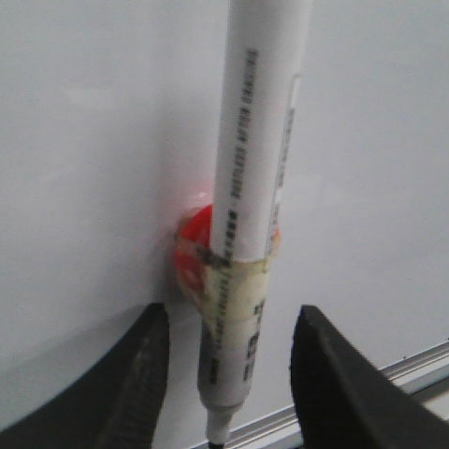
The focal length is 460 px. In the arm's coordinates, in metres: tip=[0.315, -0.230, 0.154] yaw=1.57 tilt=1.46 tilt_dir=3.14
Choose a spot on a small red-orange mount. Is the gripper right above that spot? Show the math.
Small red-orange mount: pixel (191, 245)
Spot straight below the gripper: (223, 418)
Offset right in the picture ≈ -0.012 m
Offset up in the picture ≈ 0.003 m
Picture right, in the arm's axes = (cos(yaw), sin(yaw)) = (cos(1.57), sin(1.57)) = (0.001, 1.000)
Picture up, in the arm's axes = (-sin(yaw), cos(yaw)) = (-1.000, 0.001)
Move = offset right * picture right + offset up * picture up = -0.012 * (0.001, 1.000) + 0.003 * (-1.000, 0.001) = (-0.003, -0.012) m
New position = tip + move = (0.315, -0.230) + (-0.003, -0.012) = (0.312, -0.242) m
Distance to move = sqrt((-0.003)^2 + (-0.012)^2) = 0.012 m
Lined up (within 0.02 m)? 0.012 < 0.02, so yes
